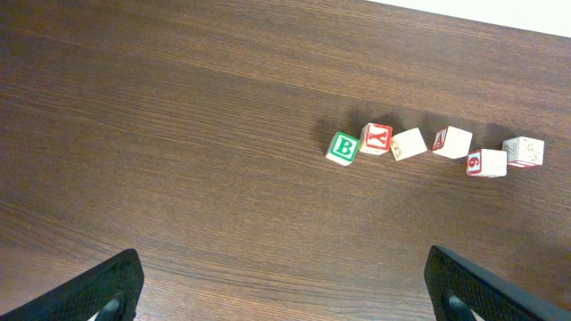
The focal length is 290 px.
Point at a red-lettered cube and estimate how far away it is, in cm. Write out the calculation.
Location: (376, 133)
Edges: (360, 136), (390, 141)
Span in the image = √((390 − 360)² + (141 − 136)²) = 30 px
Physical span ≈ 3.6 cm
Depth = focal length × physical span ÷ span in the image = 290 × 3.6 ÷ 30 = 34.8 cm
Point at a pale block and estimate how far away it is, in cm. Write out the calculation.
Location: (407, 142)
Edges: (403, 132), (411, 156)
Span in the image = √((411 − 403)² + (156 − 132)²) = 25 px
Physical span ≈ 3.1 cm
Depth = focal length × physical span ÷ span in the image = 290 × 3.1 ÷ 25 = 36.0 cm
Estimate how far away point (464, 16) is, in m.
0.41
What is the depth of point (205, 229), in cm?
36.4
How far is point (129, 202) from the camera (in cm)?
36.8
